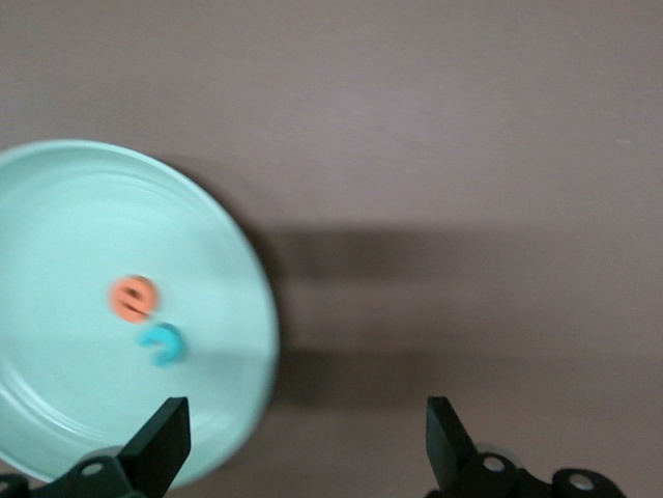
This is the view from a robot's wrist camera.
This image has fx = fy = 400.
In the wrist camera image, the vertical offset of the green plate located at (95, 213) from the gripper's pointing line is 7.9 centimetres up.
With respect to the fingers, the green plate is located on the left.
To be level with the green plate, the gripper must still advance 6.5 centimetres.
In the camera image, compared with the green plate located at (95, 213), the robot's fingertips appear lower.
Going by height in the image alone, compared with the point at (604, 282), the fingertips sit lower.
